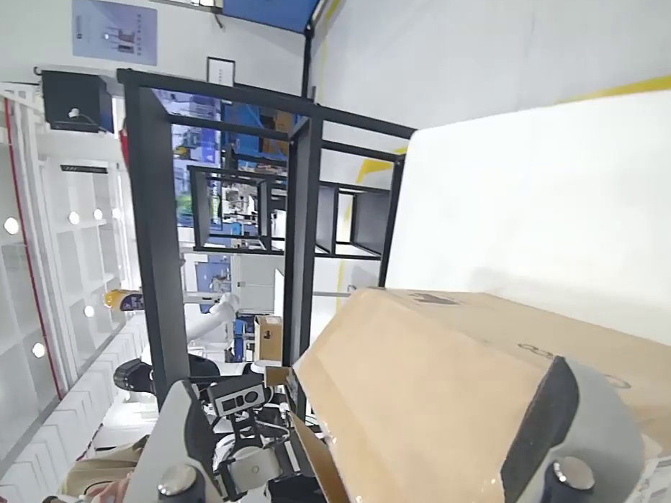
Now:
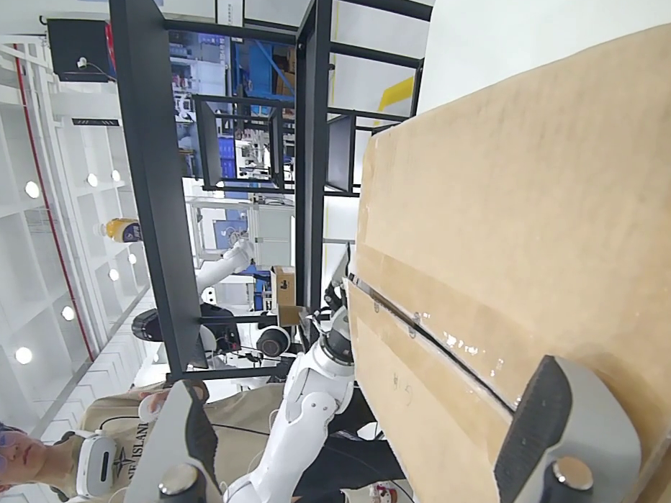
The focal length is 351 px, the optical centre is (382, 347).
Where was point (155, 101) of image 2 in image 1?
[159, 188]
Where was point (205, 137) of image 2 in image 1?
[197, 200]
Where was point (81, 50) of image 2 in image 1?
[74, 97]
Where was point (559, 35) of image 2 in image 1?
[507, 203]
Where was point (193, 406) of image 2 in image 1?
on the gripper
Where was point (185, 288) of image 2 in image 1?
[176, 354]
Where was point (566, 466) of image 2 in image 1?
on the gripper
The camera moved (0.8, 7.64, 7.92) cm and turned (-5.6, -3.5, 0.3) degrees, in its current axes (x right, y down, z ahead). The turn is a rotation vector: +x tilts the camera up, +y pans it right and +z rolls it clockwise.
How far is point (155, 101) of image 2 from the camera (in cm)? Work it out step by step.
Same point in image 1: (159, 188)
Lens distortion: too large to triangulate
Depth by eye ~ 67.2 cm
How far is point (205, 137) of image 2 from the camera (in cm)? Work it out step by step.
Same point in image 1: (197, 200)
Lens distortion: too large to triangulate
Depth by eye ~ 134.6 cm
